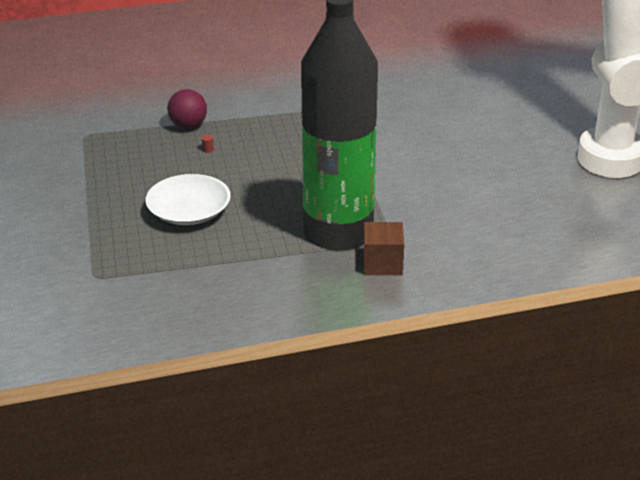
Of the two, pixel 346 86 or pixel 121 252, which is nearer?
pixel 346 86

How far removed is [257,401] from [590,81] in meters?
0.913

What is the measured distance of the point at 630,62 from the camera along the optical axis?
1.433 metres

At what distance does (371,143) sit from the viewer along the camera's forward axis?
4.380 ft

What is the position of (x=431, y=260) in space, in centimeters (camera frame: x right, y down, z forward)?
(13.5, 2.5, 138.6)

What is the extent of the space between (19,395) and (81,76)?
33.97 inches

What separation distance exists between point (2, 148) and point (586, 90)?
33.95 inches

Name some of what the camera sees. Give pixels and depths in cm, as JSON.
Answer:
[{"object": "bowl", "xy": [188, 199], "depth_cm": 148.6}, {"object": "cube", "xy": [383, 248], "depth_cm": 133.9}]

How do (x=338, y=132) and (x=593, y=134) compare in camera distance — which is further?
(x=593, y=134)

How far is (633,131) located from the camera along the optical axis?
151.4 cm

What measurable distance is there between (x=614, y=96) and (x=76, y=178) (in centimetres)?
71.5

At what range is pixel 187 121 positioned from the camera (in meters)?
1.608

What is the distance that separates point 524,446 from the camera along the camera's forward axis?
122.0 centimetres

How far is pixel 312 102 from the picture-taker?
1294 millimetres

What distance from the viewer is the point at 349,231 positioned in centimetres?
138.6

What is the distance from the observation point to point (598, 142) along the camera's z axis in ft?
5.030

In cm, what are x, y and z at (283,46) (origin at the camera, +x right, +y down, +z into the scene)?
(-5.9, -31.4, 185.3)
